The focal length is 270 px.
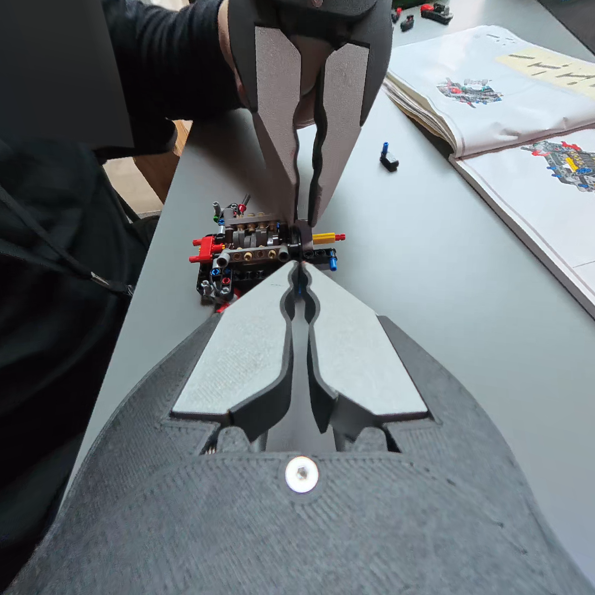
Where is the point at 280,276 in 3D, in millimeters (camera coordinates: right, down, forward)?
(-8, -9, 119)

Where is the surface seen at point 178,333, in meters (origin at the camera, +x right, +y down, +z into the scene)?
(-0.085, 0.025, 0.193)

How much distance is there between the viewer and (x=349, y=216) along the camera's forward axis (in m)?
0.228

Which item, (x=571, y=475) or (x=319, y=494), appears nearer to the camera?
(x=319, y=494)

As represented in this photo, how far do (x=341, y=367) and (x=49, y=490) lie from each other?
1.035ft

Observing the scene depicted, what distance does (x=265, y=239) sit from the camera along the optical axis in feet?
0.605

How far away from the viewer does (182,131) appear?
3.395 ft

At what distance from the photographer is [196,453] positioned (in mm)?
58

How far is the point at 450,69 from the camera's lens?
320 mm

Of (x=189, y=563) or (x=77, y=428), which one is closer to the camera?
(x=189, y=563)

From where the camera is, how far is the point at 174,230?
245mm

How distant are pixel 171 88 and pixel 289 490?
39.8cm

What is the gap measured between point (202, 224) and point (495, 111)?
0.987 ft

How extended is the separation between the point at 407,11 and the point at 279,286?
23.76 inches

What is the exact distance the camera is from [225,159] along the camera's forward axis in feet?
0.951

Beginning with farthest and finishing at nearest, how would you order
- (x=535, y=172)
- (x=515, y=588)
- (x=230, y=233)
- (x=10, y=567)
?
(x=10, y=567) > (x=535, y=172) > (x=230, y=233) > (x=515, y=588)

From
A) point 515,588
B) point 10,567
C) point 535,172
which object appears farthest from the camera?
point 10,567

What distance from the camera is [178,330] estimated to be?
19.4cm

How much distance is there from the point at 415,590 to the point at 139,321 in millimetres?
213

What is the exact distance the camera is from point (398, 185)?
0.783 ft

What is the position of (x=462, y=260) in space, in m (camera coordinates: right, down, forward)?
(0.120, -0.027, 0.193)

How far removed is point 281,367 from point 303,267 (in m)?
0.061

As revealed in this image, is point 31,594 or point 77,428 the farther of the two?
point 77,428
